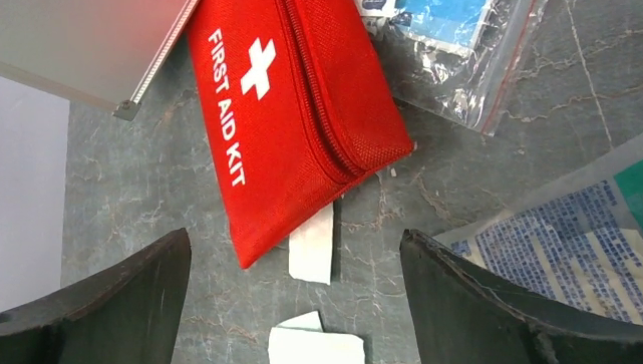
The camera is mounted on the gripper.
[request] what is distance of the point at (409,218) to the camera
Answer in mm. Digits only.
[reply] 190
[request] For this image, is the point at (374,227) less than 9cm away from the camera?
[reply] no
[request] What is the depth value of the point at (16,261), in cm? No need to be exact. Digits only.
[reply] 56
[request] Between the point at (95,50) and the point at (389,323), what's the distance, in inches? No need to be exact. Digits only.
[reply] 9
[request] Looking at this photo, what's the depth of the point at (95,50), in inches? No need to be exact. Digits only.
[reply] 11
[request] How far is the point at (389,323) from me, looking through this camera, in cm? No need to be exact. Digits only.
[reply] 19
